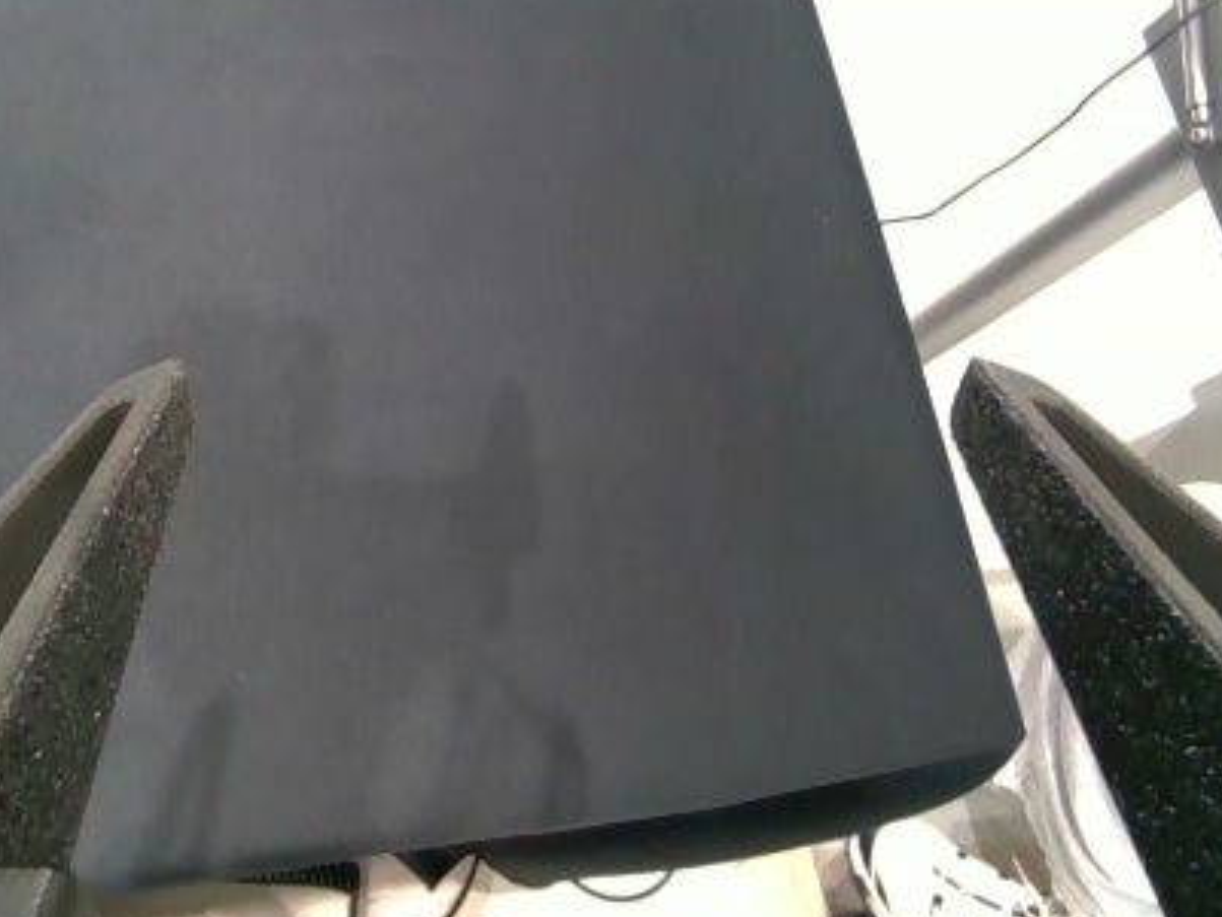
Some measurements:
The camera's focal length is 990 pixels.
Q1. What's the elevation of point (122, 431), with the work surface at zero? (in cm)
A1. 19.6

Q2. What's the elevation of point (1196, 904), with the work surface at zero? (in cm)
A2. 22.8

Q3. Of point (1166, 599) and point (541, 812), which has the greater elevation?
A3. point (1166, 599)

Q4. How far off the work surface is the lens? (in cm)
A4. 30.2

